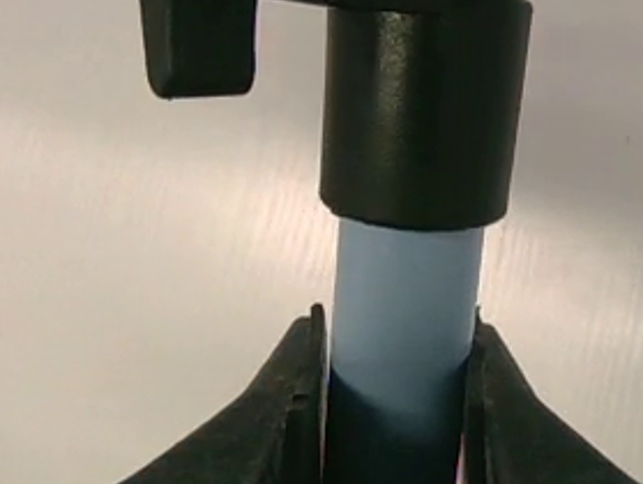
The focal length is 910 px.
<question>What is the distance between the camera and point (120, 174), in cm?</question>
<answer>Point (120, 174) sits about 41.6 cm away.</answer>
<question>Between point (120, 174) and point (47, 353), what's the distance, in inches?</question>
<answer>3.4 in</answer>
